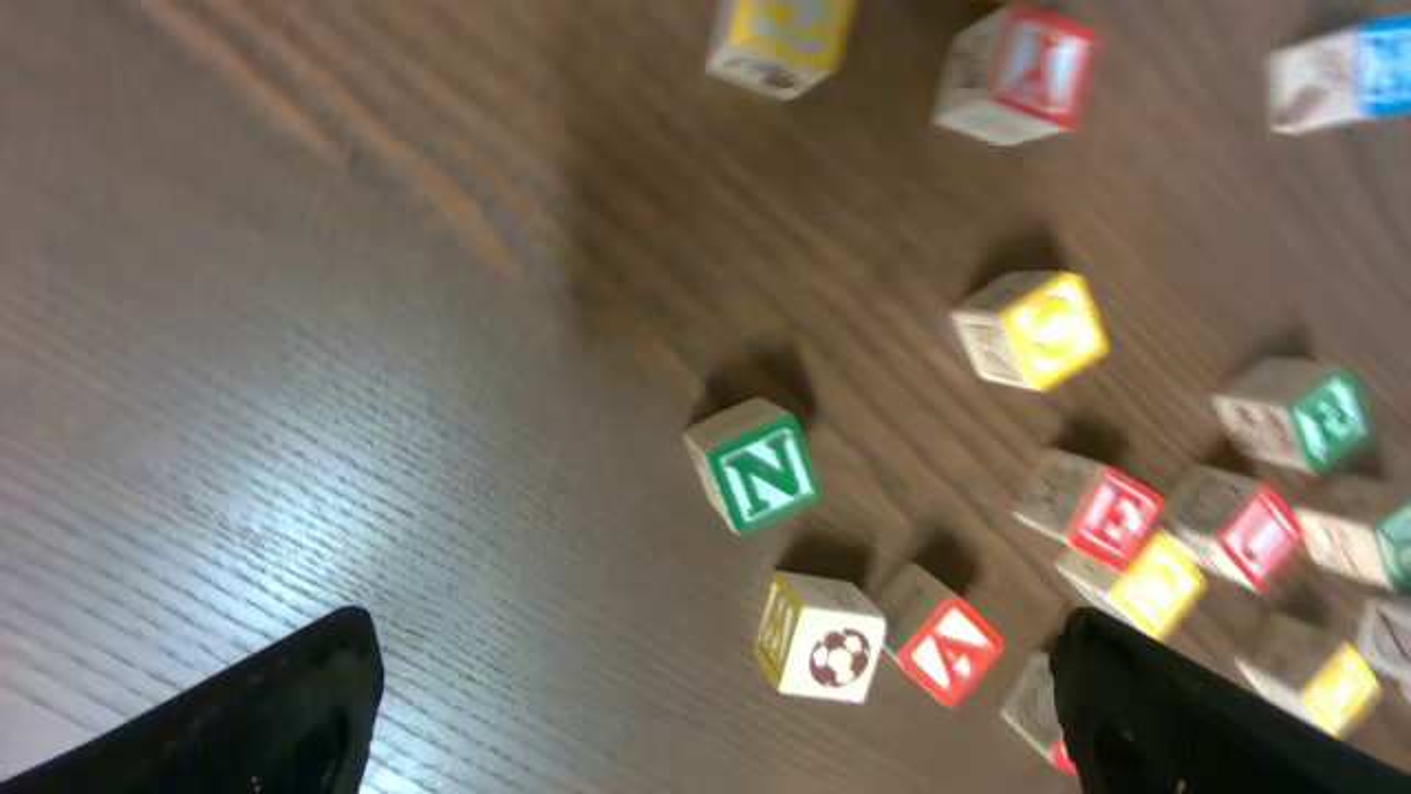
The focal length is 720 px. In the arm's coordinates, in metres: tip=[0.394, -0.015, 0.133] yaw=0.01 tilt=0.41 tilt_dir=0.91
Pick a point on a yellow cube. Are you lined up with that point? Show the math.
Yellow cube: at (781, 36)
Going straight down, the gripper lands at: (594, 444)
Error right in the image ≈ 0.048 m
Error up in the image ≈ 0.118 m
Image right, in the arm's axes = (cos(yaw), sin(yaw)) = (cos(0.01), sin(0.01)) = (1.000, 0.010)
Image up, in the arm's axes = (-sin(yaw), cos(yaw)) = (-0.010, 1.000)
Move = error right · image right + error up · image up = 0.048 · (1.000, 0.010) + 0.118 · (-0.010, 1.000) = (0.047, 0.118) m
Goal = tip + move = (0.394, -0.015) + (0.047, 0.118) = (0.441, 0.103) m
Distance to move = √(0.047² + 0.118²) = 0.127 m
Lined up (within 0.02 m)? 0.127 ≥ 0.02, so no
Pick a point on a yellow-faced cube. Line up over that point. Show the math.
Yellow-faced cube: at (1030, 331)
Going straight down, the gripper lands at: (594, 444)
Error right in the image ≈ 0.132 m
Error up in the image ≈ 0.038 m
Image right, in the arm's axes = (cos(yaw), sin(yaw)) = (cos(0.01), sin(0.01)) = (1.000, 0.010)
Image up, in the arm's axes = (-sin(yaw), cos(yaw)) = (-0.010, 1.000)
Move = error right · image right + error up · image up = 0.132 · (1.000, 0.010) + 0.038 · (-0.010, 1.000) = (0.132, 0.039) m
Goal = tip + move = (0.394, -0.015) + (0.132, 0.039) = (0.526, 0.024) m
Distance to move = √(0.132² + 0.039²) = 0.138 m
Lined up to begin with (within 0.02 m)? 0.138 ≥ 0.02, so no
